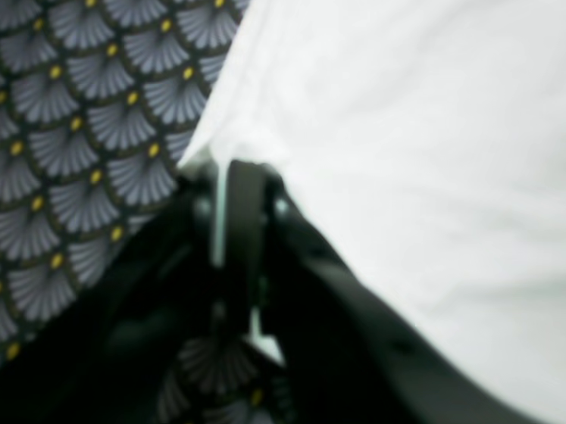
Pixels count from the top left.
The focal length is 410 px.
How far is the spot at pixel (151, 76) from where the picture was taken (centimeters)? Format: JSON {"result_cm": 19}
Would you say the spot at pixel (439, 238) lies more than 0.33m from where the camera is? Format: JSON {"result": false}
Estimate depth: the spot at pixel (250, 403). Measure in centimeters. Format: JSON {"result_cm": 16}
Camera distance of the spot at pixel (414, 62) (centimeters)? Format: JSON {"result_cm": 19}
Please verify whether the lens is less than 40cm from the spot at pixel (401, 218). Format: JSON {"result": true}
